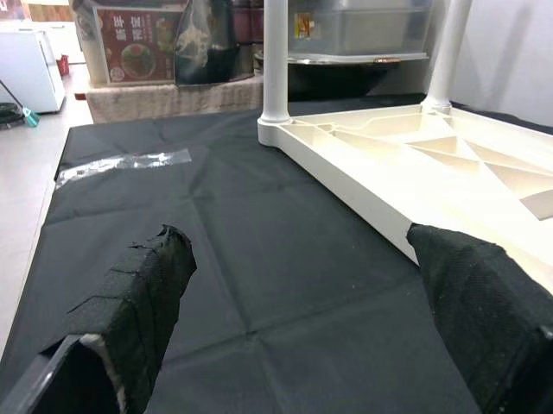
Q1. Estimate the camera's range to the surface at (245, 99). [millimetres] A rough figure will do. Tell me briefly.
A1. The surface at (245, 99) lies at roughly 1036 mm from the camera.

Q2. Estimate depth: the surface at (394, 329). [millimetres] A rough figure will do. Tell me briefly.
A2. The surface at (394, 329) appears at a camera distance of 221 mm.

Q3. How far into the scene is the surface at (400, 42), counting from the camera? [millimetres] A rough figure will do. Tell me briefly.
A3. Measured from the camera, the surface at (400, 42) is 781 mm away.

Q4. How far is the surface at (394, 329) from the surface at (400, 42)? [millimetres] A rough figure will do. Tell me briefly.
A4. The real-world distance between the surface at (394, 329) and the surface at (400, 42) is approximately 742 mm.

Q5. how far past the surface at (487, 397) is the surface at (216, 240), depth-wise
[millimetres] A rough figure will do. Tell me briefly.
A5. Depth-wise, the surface at (216, 240) exceeds the surface at (487, 397) by 234 mm.

Q6. is the surface at (485, 330) closer than 30 mm to the camera
A6. No

Q7. What's the distance to the surface at (134, 260) from the camera position? [millimetres] A rough figure will do. Tell me briefly.
A7. The camera sees the surface at (134, 260) at a depth of 79 mm.

